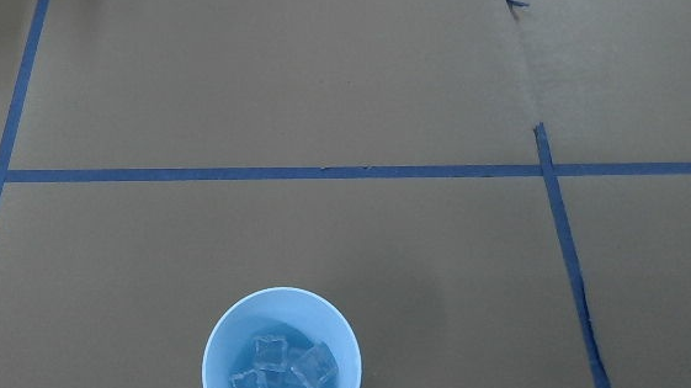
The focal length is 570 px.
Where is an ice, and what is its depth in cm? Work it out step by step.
Pixel: (313, 367)
Opposite edges: (300, 380), (331, 353)
Apparent size = sqrt((331 - 300)**2 + (380 - 353)**2) = 41 px
Actual size ~ 2.3 cm
Distance from the camera = focal length * actual size / apparent size = 570 * 2.3 / 41 = 32.0 cm
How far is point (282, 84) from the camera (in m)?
0.46
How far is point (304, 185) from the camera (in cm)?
41.4
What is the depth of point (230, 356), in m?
0.32
